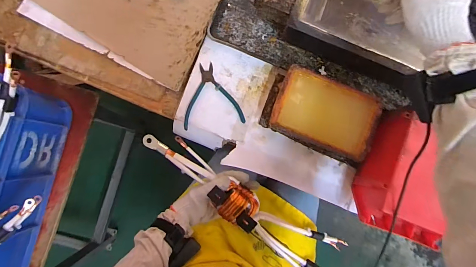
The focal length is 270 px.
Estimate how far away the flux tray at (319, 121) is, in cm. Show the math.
Opposite edges: (277, 95), (372, 135)
Real size parallel to the image plane ≈ 21.2 cm
Size in the image = √((372 - 277)² + (135 - 95)²) = 103 px
Depth = focal length × real size / size in the image = 270 × 21.2 / 103 = 55.6 cm
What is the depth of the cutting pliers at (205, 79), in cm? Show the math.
Opposite edges: (199, 63), (244, 123)
Real size parallel to the image plane ≈ 15.9 cm
Size in the image = √((244 - 199)² + (123 - 63)²) = 75 px
Depth = focal length × real size / size in the image = 270 × 15.9 / 75 = 57.2 cm
